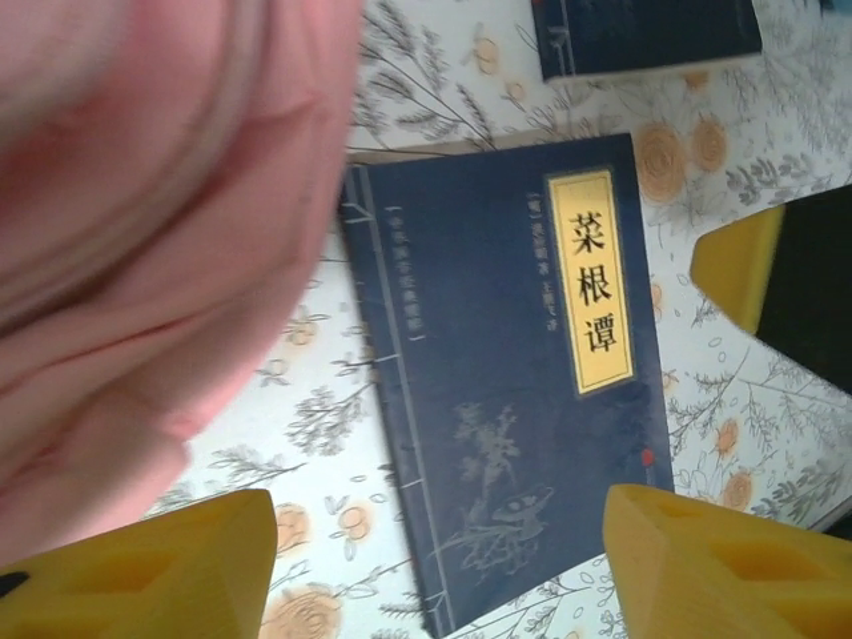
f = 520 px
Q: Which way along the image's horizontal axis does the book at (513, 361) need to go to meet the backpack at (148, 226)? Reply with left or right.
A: Left.
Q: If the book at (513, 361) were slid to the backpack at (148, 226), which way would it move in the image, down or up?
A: Up.
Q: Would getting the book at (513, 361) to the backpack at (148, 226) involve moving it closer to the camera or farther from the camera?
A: Closer.
